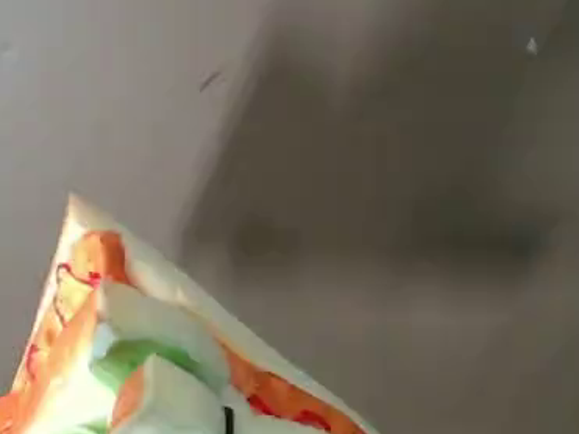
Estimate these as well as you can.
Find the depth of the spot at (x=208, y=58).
197 millimeters.
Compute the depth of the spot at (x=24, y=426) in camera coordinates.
140 millimeters.
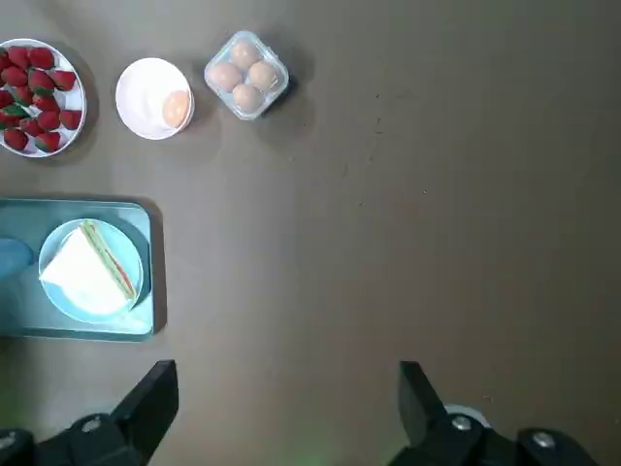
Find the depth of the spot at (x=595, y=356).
631 millimeters.
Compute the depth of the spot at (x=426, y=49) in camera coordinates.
570 millimeters.
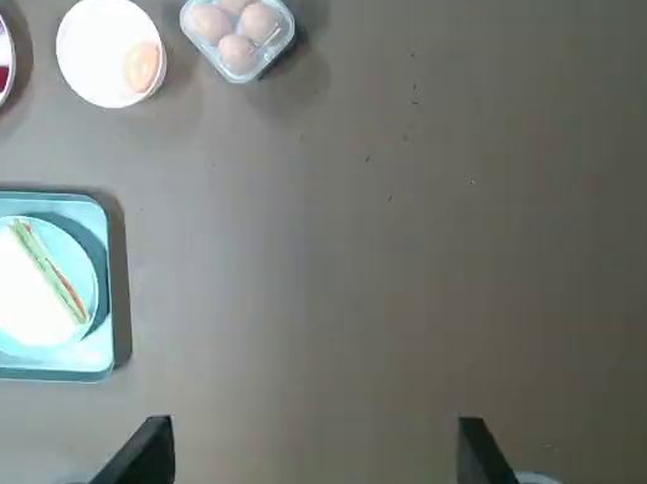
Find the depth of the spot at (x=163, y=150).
606 millimeters.
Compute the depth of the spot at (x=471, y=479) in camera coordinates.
121 millimeters.
